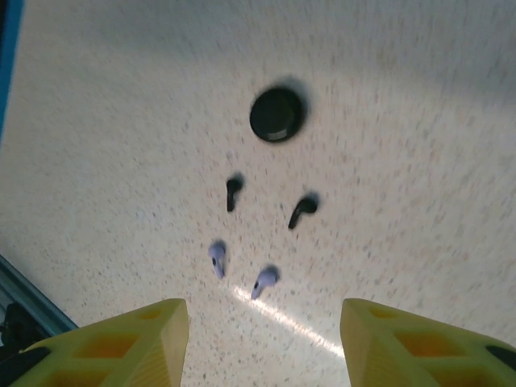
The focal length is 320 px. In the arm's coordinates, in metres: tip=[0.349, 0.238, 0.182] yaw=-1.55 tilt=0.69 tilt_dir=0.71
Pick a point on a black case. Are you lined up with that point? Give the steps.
Black case: pixel (277, 114)
Going straight down, the gripper lands at: (366, 251)
Offset right in the image ~ -0.063 m
Offset up in the image ~ 0.111 m
Image right, in the arm's axes = (cos(yaw), sin(yaw)) = (cos(-1.55), sin(-1.55)) = (0.021, -1.000)
Image up, in the arm's axes = (-sin(yaw), cos(yaw)) = (1.000, 0.021)
Move = offset right * image right + offset up * image up = -0.063 * (0.021, -1.000) + 0.111 * (1.000, 0.021) = (0.110, 0.065) m
Goal = tip + move = (0.349, 0.238) + (0.110, 0.065) = (0.459, 0.303) m
Length of the move = sqrt(0.110**2 + 0.065**2) = 0.128 m
Lined up (within 0.02 m)? 0.128 >= 0.02, so no
